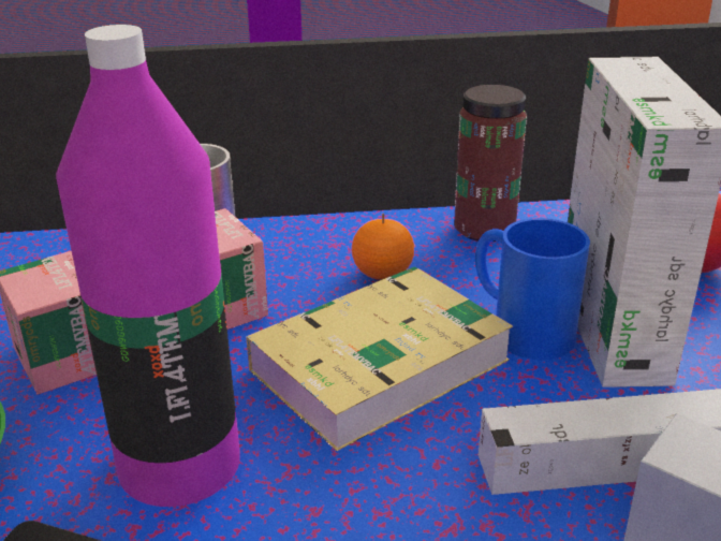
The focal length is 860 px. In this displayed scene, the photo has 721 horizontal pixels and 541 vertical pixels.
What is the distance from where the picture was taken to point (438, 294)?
0.748 meters

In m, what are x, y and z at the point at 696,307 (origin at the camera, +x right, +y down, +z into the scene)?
(0.307, 0.034, 0.791)

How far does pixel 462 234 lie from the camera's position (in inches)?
35.58

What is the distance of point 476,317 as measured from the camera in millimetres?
717

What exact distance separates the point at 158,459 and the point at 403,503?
167mm

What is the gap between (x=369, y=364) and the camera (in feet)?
2.173

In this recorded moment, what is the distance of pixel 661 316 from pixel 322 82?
0.626m

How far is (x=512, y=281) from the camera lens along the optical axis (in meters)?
0.702

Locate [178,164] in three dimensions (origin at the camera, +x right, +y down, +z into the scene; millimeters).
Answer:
(-102, -59, 478)

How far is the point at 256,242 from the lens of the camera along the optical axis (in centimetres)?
74.2

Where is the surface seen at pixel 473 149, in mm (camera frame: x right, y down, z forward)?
(111, -119, 849)

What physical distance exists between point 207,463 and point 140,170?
0.216 meters

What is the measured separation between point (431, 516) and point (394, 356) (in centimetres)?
13.8

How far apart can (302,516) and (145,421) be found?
124 mm

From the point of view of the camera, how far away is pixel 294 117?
116.1 cm

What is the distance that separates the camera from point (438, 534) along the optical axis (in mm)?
563

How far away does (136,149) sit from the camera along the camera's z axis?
1.526 ft

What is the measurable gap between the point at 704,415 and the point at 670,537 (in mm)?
103
